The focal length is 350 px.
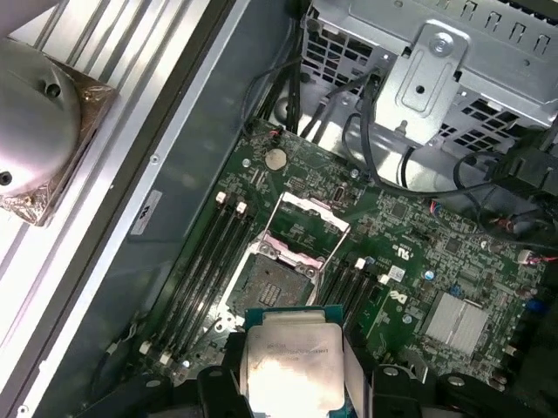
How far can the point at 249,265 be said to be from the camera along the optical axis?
0.31 metres

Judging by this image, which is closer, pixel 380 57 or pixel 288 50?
pixel 380 57

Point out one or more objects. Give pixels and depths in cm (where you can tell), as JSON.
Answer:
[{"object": "cpu cover", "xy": [319, 212]}, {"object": "pale silvery cpu", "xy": [293, 367], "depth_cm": 15.2}]

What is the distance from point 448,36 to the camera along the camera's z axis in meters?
0.24

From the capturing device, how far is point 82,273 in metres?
0.17

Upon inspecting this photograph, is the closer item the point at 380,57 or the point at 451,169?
the point at 380,57

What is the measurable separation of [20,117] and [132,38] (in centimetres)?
14.4

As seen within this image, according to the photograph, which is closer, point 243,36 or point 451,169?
point 243,36

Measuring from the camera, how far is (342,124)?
0.34 meters

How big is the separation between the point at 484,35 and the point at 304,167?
0.552 ft

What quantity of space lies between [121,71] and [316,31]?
21.3cm

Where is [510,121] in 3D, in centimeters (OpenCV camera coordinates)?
(17.6, -6.9, 25.7)

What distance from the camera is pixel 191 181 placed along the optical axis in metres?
0.26

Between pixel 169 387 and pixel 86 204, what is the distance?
0.982 ft

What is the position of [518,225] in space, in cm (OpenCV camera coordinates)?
(22.9, 1.2, 32.5)

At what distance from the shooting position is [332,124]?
1.115ft

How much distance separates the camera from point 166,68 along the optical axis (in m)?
0.36

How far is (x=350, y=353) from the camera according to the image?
13.9 centimetres
